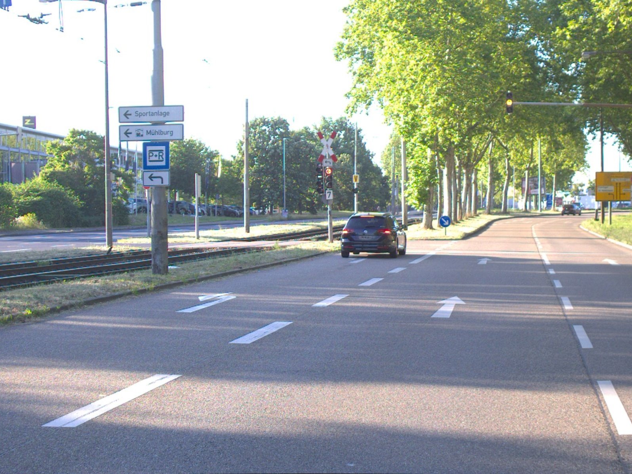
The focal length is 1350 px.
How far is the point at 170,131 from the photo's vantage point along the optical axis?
2828 cm

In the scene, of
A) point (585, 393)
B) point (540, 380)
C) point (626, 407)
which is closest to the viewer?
point (626, 407)

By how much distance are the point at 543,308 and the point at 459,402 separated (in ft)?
35.1

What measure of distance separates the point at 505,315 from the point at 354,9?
5957cm

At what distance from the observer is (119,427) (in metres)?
9.44

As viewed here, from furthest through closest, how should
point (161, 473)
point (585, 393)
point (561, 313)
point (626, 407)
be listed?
point (561, 313), point (585, 393), point (626, 407), point (161, 473)

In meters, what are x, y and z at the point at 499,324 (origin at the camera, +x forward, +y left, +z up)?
(18.10, -2.44, -1.16)

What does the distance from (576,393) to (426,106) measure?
63.9 meters

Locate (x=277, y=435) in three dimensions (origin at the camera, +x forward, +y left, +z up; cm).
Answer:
(913, 26, -133)

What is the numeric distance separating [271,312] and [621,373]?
7.82 m

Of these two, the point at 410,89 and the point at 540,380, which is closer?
the point at 540,380

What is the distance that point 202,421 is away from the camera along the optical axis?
9.62 m

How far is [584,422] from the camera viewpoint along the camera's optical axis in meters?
9.80

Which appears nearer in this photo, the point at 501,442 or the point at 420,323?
the point at 501,442

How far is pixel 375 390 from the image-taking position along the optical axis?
11530 mm

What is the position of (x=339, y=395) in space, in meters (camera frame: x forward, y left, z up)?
(11.01, -0.19, -1.28)

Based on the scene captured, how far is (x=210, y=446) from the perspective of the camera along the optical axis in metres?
8.64

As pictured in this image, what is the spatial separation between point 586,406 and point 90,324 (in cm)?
843

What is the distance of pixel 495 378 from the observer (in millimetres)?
12356

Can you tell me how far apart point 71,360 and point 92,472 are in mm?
5658

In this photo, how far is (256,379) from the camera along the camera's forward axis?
12.1m

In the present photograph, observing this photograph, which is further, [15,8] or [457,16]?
[457,16]

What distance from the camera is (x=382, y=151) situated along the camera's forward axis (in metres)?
53.9
